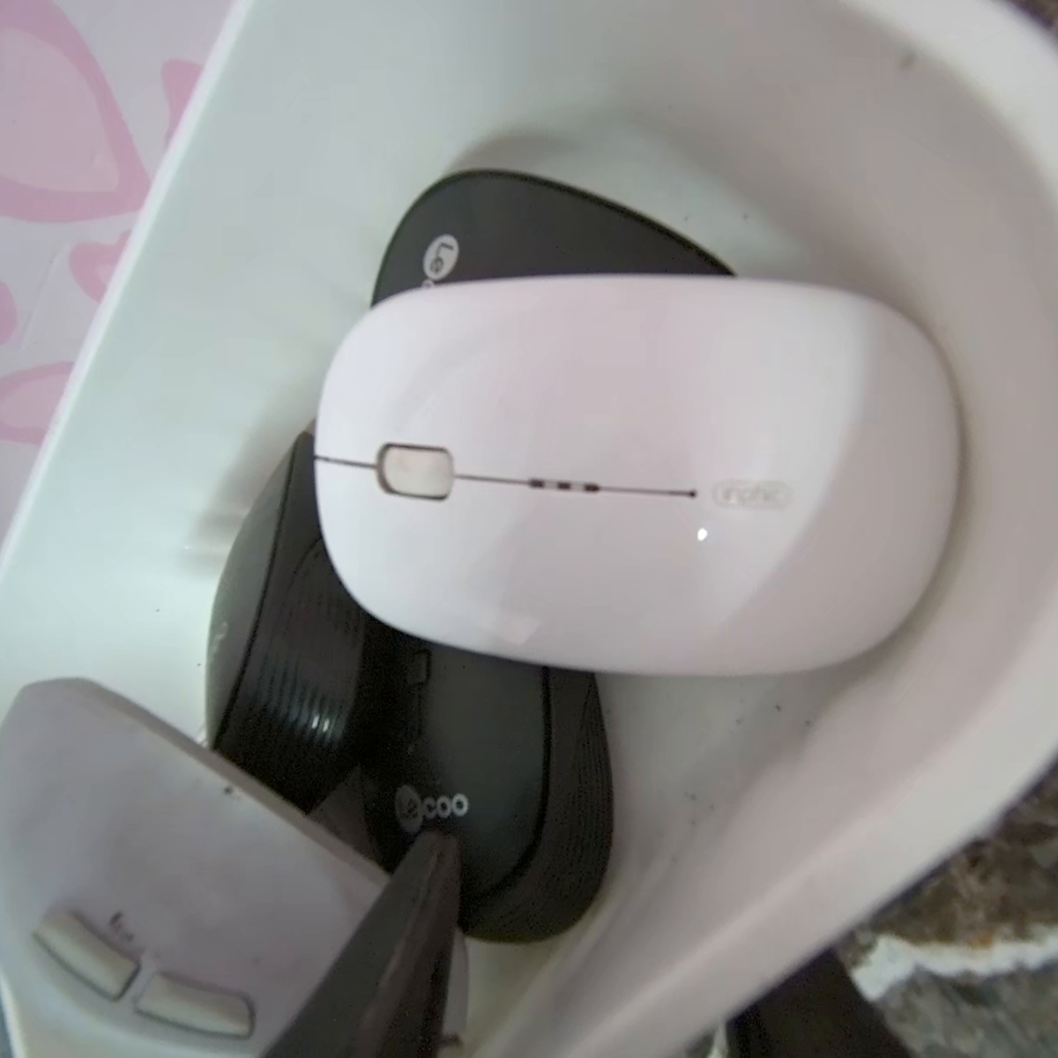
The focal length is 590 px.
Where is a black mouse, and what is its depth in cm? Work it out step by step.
Pixel: (487, 755)
Edge pixels: (363, 771), (612, 822)
Apparent size = sqrt((612 - 363)^2 + (822 - 771)^2) = 254 px
Actual size: about 5.5 cm
Depth = focal length * actual size / apparent size = 590 * 5.5 / 254 = 12.8 cm
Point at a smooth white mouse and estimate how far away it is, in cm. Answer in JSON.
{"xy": [633, 472], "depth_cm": 8.5}
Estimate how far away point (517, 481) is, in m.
0.089
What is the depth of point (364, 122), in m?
0.131
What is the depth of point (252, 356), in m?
0.154
